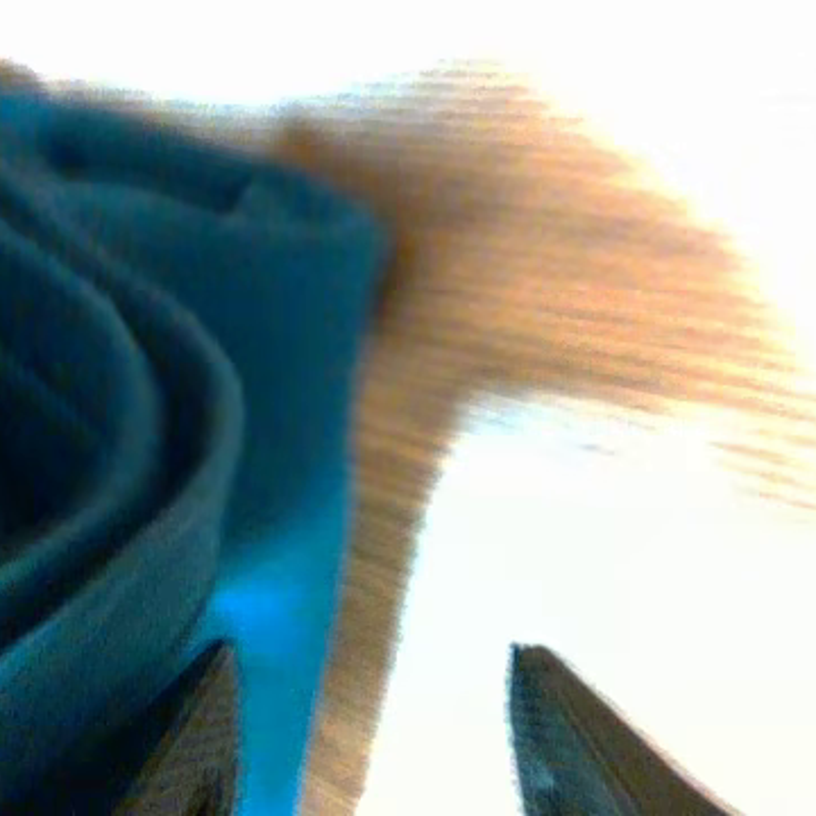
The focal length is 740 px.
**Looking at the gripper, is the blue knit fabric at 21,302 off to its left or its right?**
left

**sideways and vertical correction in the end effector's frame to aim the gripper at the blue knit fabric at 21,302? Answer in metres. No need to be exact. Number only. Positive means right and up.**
(-0.05, 0.04)

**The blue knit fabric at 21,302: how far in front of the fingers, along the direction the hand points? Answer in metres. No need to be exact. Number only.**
0.03

